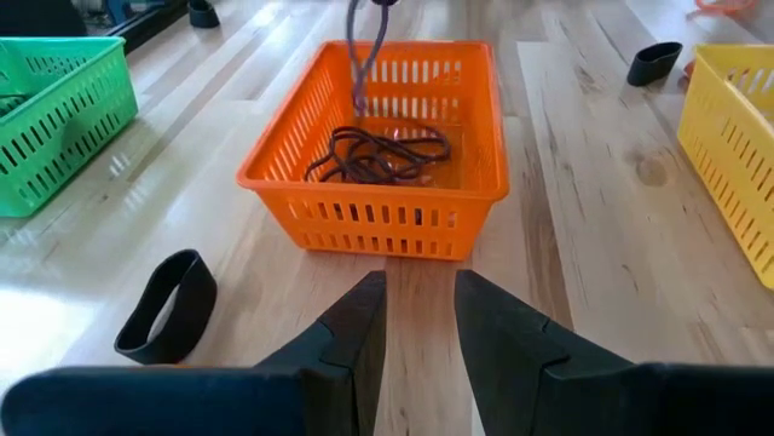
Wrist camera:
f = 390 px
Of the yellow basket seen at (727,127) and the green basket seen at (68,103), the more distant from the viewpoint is the green basket.
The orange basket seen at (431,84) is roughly 112 mm across.
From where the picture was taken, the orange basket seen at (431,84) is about 267 mm away.
